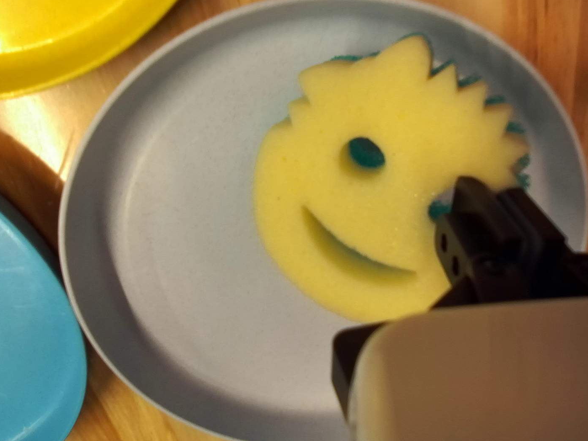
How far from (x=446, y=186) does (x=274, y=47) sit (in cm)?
9.6

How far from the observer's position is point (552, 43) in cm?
19.8

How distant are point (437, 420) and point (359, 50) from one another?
0.166m

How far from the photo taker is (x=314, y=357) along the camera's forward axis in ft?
0.874

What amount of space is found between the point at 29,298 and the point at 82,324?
0.136ft

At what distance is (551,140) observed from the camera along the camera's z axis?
205 mm

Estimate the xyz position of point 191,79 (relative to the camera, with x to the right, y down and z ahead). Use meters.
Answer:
(-0.044, -0.061, 0.193)

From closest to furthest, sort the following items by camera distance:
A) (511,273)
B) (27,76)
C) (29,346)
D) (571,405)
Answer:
(571,405), (511,273), (27,76), (29,346)

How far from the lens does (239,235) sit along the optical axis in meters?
0.228

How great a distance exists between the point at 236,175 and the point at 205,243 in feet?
0.132

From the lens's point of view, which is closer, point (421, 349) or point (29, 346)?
point (421, 349)

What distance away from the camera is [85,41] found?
178mm

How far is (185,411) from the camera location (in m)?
0.253

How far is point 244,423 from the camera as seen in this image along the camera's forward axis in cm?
26.7

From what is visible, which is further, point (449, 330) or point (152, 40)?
point (152, 40)

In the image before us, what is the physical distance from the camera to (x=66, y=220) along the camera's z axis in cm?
19.6

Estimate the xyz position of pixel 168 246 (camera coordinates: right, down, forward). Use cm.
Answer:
(-6.4, 1.3, 22.8)

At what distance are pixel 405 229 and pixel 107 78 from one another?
142 mm

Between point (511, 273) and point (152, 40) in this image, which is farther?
point (152, 40)

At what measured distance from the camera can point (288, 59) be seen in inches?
7.60

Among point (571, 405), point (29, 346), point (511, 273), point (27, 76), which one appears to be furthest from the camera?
point (29, 346)

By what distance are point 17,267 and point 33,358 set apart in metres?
0.059

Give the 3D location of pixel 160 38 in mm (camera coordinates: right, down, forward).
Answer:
(-56, -76, 189)
